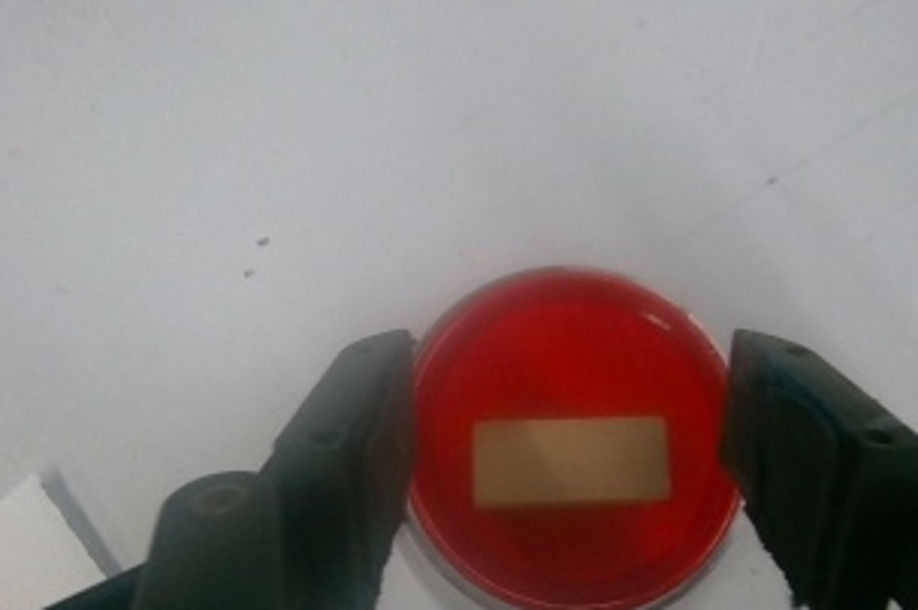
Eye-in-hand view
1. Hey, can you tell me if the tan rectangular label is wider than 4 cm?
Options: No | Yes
No
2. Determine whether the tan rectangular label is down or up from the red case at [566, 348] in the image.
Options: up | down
down
